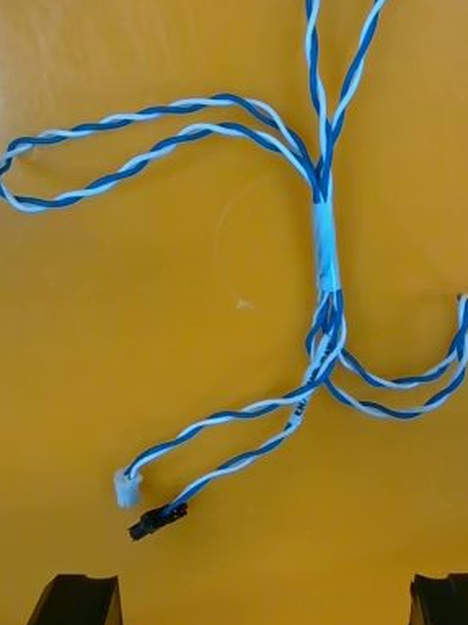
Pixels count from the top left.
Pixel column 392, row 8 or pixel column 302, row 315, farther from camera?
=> Pixel column 302, row 315
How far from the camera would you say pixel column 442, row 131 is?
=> About 127 mm
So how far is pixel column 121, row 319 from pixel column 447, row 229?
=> About 74 mm
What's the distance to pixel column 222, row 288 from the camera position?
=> About 141 mm
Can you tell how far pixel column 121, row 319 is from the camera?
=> About 145 mm
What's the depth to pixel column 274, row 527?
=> About 164 mm
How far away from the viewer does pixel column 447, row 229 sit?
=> About 135 mm
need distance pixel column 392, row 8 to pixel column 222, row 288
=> About 66 mm
